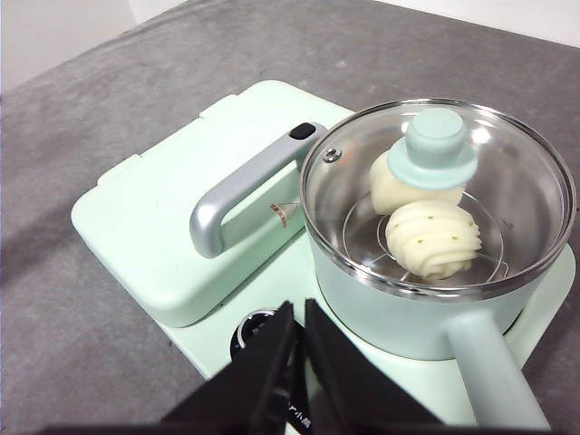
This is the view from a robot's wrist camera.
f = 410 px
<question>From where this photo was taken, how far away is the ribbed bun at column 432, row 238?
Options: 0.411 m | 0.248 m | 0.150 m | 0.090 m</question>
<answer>0.248 m</answer>
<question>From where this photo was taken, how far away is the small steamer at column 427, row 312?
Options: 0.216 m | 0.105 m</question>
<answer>0.216 m</answer>
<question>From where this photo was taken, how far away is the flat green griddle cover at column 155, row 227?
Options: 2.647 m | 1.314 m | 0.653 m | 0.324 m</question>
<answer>0.324 m</answer>
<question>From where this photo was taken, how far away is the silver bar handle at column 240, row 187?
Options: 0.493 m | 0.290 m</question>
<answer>0.290 m</answer>
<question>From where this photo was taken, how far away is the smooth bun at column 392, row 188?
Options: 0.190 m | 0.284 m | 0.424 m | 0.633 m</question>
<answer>0.284 m</answer>
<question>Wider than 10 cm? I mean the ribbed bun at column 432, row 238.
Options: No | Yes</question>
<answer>No</answer>
